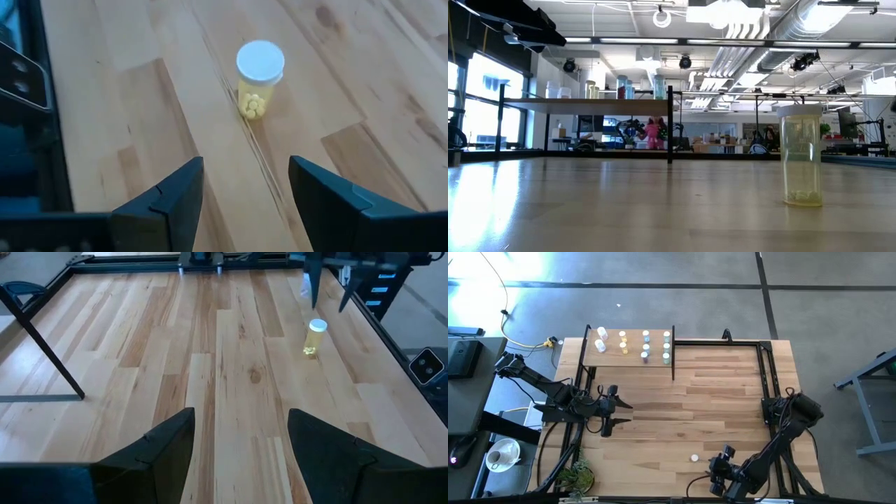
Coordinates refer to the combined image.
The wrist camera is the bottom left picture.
Prompt: i need the depth for the yellow bottle @ (x=315, y=337)
Response: 0.378 m.

Prompt: Tell me the sideways offset of the yellow bottle @ (x=315, y=337) relative to the end effector.
Response: From here, 0.140 m to the right.

